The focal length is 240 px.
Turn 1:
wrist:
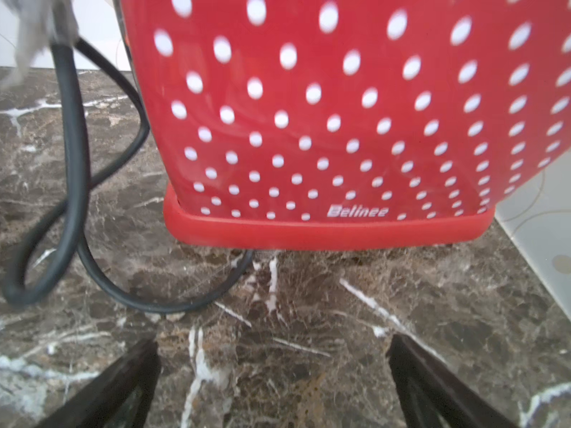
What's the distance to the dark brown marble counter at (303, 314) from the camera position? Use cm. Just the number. 17.5
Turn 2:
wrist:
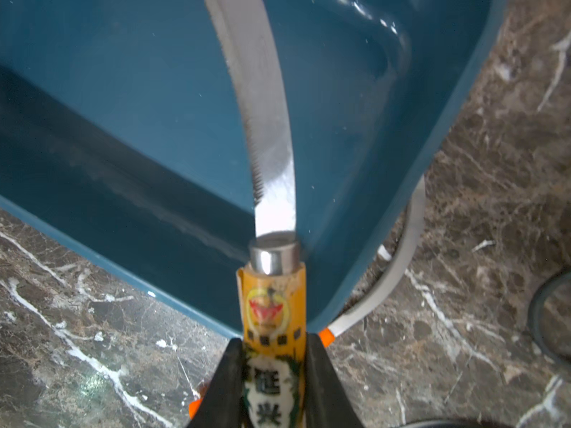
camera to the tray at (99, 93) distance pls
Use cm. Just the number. 19.4
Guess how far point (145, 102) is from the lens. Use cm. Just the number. 19.4
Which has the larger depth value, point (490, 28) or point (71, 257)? point (71, 257)
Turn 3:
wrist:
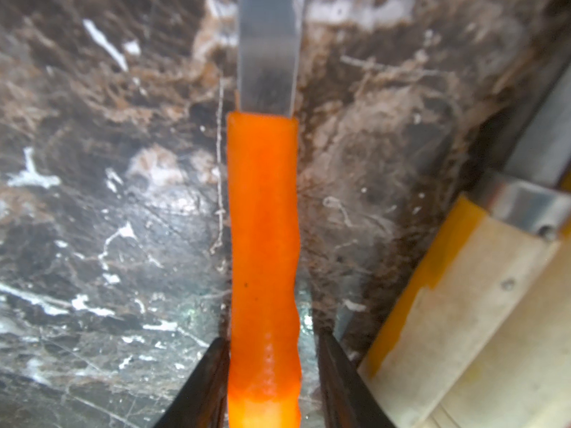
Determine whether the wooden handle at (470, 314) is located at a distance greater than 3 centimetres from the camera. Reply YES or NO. YES
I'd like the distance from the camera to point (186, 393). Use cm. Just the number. 6.5
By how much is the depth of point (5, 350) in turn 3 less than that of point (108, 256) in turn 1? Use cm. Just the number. 8.0
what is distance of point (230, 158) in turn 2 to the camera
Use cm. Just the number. 19.6
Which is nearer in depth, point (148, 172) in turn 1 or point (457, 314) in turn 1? point (457, 314) in turn 1
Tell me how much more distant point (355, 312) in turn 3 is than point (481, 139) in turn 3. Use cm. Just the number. 2.7
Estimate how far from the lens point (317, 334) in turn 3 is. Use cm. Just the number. 9.5
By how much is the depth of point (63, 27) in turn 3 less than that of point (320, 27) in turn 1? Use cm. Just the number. 3.3
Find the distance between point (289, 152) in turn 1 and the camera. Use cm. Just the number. 12.2
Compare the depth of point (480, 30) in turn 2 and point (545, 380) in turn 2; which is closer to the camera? point (480, 30) in turn 2
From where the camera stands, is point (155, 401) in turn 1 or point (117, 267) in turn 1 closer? point (155, 401) in turn 1
